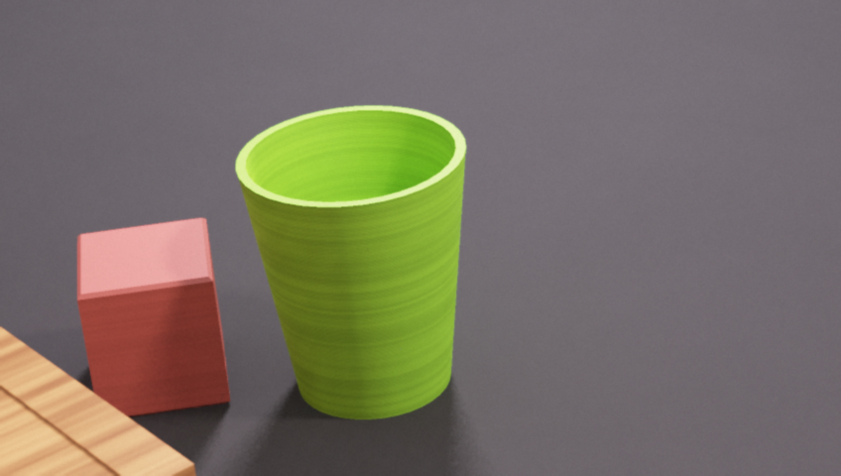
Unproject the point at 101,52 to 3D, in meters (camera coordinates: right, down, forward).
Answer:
(-0.146, -0.085, 0.969)

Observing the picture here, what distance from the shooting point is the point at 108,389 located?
680 millimetres

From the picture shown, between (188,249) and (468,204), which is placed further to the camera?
(468,204)

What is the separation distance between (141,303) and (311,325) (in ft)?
0.182

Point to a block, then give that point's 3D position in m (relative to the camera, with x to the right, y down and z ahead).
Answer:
[152,317], at (-0.085, 0.025, 0.670)

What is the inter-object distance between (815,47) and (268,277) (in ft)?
1.108

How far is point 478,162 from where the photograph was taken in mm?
834

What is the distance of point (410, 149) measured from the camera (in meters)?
0.686

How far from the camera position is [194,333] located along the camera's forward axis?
26.57 inches

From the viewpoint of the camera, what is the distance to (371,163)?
0.693 metres

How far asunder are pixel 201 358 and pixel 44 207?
176 mm

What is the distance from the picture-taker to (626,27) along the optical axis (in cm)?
94.4

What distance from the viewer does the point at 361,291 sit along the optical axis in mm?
645

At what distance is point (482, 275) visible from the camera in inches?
29.61

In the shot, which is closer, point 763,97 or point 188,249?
point 188,249

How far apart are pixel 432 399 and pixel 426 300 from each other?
0.132ft

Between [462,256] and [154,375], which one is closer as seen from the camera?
[154,375]

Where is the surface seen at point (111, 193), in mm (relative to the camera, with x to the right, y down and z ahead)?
(-122, -17, 836)
